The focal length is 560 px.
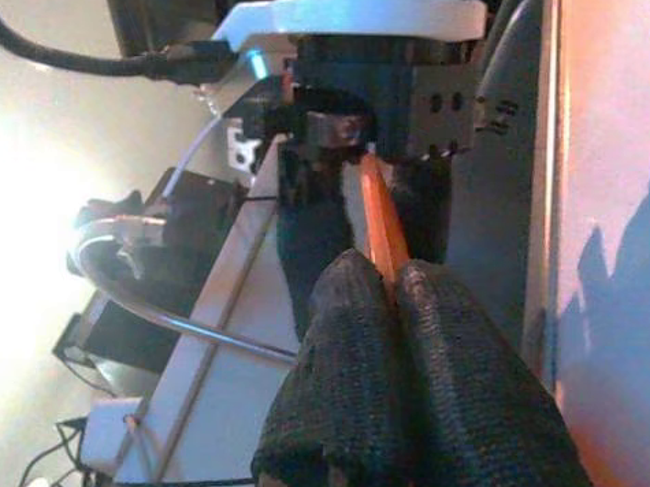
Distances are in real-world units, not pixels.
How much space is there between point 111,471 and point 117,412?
0.187ft

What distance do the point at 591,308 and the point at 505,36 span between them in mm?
392

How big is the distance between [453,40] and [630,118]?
79 mm

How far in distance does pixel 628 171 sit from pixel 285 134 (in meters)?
0.109

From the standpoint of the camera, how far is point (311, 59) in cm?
15.1

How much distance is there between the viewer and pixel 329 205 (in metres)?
0.167

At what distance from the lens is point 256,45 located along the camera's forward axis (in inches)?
6.79

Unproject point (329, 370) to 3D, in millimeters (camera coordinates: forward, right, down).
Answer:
(65, 1, 15)

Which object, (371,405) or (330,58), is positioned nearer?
(371,405)

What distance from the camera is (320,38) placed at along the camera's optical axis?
0.482 ft

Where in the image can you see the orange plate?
[381,216]

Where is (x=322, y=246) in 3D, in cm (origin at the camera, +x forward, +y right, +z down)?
(17.2, -0.1, 0.1)

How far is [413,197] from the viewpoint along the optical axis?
0.184 metres

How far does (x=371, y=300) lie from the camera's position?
0.076m

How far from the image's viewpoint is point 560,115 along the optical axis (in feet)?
0.782

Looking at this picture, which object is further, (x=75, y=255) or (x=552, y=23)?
(x=75, y=255)

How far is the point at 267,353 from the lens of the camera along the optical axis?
617 millimetres

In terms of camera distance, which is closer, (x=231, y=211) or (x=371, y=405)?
(x=371, y=405)
